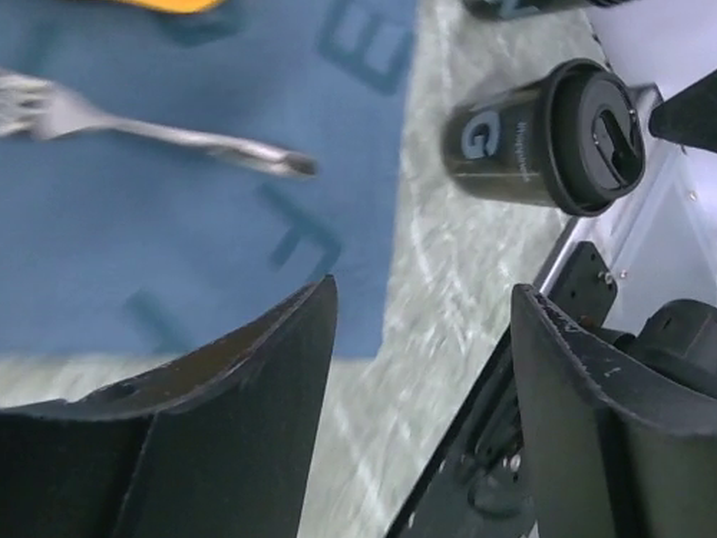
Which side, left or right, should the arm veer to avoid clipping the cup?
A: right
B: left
B
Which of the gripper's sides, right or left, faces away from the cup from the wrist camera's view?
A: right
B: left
B
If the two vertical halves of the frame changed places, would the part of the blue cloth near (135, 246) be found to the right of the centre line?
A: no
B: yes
B
